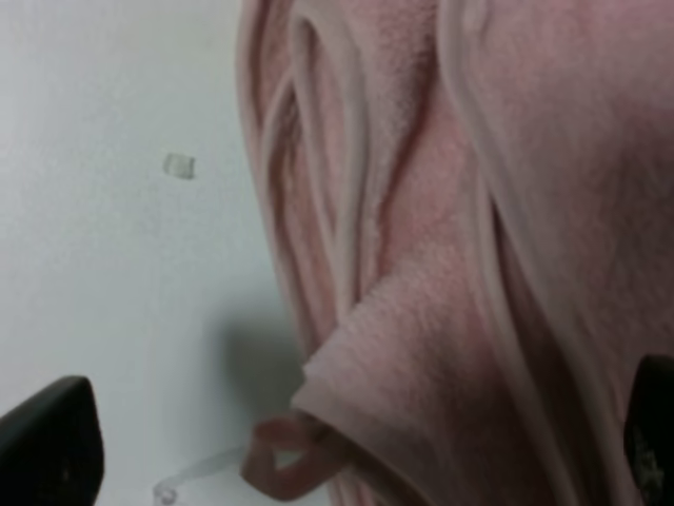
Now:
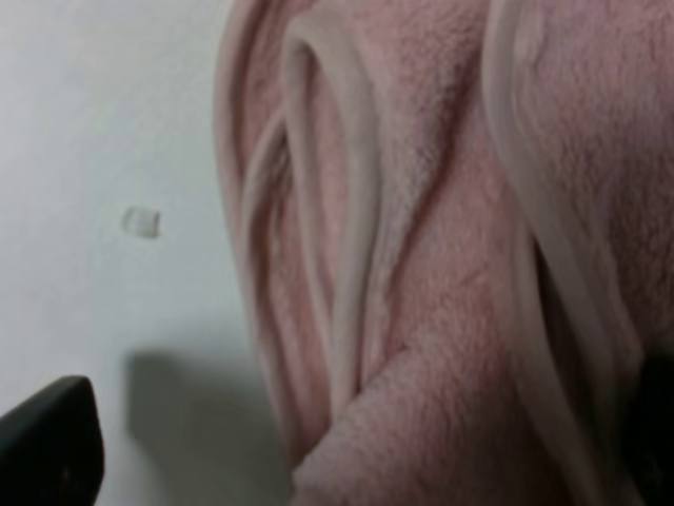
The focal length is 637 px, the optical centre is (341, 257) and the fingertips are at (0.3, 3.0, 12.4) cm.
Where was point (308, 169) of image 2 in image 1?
[313, 121]
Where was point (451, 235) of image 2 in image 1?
[429, 173]
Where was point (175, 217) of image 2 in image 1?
[207, 163]
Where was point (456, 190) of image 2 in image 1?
[432, 136]
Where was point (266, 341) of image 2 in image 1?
[284, 261]
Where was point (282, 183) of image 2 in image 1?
[293, 132]
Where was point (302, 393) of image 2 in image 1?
[315, 305]
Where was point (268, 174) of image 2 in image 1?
[281, 124]
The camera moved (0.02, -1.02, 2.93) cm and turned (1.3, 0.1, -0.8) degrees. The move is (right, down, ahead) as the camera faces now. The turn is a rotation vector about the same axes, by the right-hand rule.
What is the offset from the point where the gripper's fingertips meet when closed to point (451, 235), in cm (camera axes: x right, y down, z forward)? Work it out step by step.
Same point in image 1: (429, 173)
Lens distortion: small
Without the rotation = (429, 173) rotated by (-1.3, -0.1, 0.8) degrees = (429, 189)
Parallax in y = 189 - 235 = -46 px
Pixels from centre = 189 - 257 = -68 px
Depth = (focal length · move down - pixels from centre · move ahead) / parallax = (637 · (-1.02) - (-68) · 2.93) / (-46) = (-649.74 - (-199.24)) / (-46) = -450.5 / (-46) = 9.8 cm
Right of the camera = (x - centre x) · depth / focal length = (451 - 341) · 9.8 / 637 = 1.7 cm
Down from the camera = (y - centre y) · depth / focal length = (235 - 257) · 9.8 / 637 = -0.3 cm
Offset = (right, down, depth) - fingertips = (1.7, -0.3, 9.8) - (0.3, 3.0, 12.4) = (1.4, -3.3, -2.6) cm
Would closing now pinch that exact spot? no
